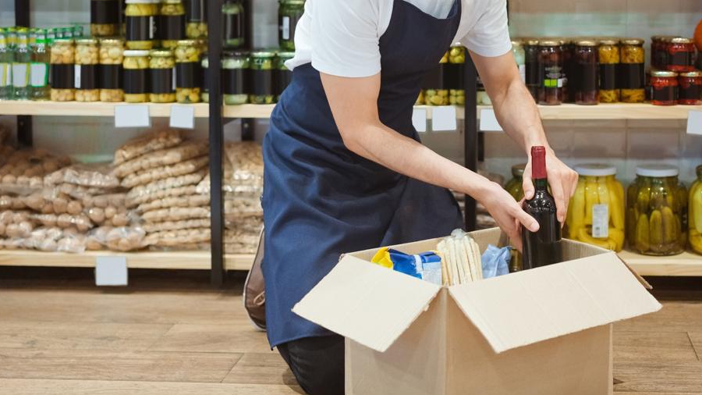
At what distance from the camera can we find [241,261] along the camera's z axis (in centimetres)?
338

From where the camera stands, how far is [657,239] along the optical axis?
3.31m

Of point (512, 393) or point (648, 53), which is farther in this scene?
point (648, 53)

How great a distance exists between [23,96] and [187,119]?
23.7 inches

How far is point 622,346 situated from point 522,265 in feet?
2.41

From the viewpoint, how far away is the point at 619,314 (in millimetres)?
1982

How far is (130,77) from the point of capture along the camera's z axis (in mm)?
3337

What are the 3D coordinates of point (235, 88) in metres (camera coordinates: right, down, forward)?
(-0.37, -0.35, 3.31)

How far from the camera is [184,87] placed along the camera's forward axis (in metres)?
3.33

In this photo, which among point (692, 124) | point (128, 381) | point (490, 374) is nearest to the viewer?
point (490, 374)

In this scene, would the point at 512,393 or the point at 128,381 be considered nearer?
the point at 512,393

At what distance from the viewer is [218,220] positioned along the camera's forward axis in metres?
3.34

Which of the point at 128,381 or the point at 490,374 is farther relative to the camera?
the point at 128,381

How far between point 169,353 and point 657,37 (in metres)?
1.85

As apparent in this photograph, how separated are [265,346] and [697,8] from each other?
1.93m

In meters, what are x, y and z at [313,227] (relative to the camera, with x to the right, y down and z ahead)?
(-0.09, 0.07, 2.42)

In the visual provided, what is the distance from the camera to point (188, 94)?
11.0ft

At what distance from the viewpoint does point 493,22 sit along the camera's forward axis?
240 cm

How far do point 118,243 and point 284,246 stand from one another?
3.89ft

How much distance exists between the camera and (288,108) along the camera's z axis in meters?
2.54

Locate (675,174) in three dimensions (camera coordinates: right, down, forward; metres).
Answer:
(1.04, -0.07, 3.32)

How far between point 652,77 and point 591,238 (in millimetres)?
538

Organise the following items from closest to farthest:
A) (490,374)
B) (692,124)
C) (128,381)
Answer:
1. (490,374)
2. (128,381)
3. (692,124)
